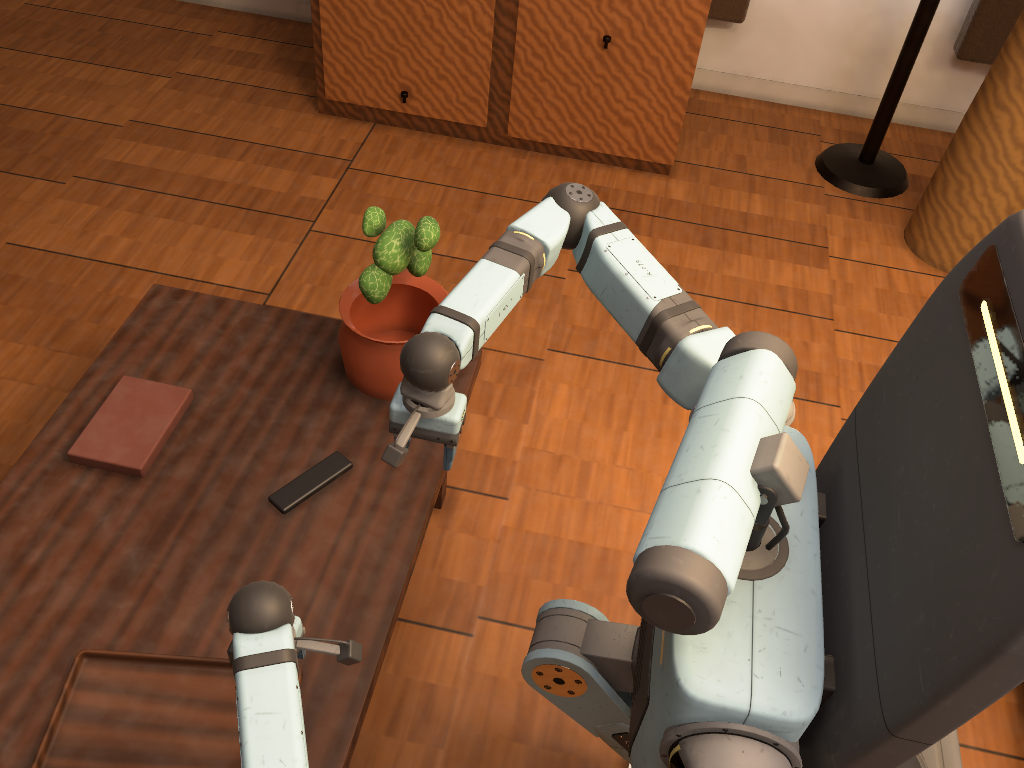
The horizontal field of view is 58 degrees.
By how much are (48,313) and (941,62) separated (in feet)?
11.023

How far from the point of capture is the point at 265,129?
11.293ft

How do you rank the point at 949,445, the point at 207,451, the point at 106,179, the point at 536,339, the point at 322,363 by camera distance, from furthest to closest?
the point at 106,179, the point at 536,339, the point at 322,363, the point at 207,451, the point at 949,445

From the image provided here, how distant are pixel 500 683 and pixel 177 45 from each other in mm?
3074

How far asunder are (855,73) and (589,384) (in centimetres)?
206.3

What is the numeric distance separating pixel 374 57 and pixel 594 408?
5.334 ft

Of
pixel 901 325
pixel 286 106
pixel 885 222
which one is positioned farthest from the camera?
pixel 286 106

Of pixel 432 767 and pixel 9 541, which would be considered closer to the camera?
pixel 9 541

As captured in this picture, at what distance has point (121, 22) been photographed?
3.945 meters

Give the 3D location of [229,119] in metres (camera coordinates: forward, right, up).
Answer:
(3.471, -1.053, 0.986)

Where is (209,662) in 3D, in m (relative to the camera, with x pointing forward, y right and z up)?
(1.492, -0.485, -0.446)

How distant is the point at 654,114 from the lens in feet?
10.751

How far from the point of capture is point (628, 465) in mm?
2433

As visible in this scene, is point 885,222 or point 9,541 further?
point 885,222

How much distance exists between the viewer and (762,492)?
2.943 ft

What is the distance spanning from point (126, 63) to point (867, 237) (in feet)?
9.561

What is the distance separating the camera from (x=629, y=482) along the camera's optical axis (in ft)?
7.851

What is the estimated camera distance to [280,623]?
106.2cm

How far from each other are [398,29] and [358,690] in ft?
8.087

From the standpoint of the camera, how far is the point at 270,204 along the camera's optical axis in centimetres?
311.5

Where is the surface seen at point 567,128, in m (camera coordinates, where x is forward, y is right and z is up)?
(3.381, 0.201, 0.927)

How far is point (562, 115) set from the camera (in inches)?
131.86

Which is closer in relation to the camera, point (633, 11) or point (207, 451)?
point (207, 451)
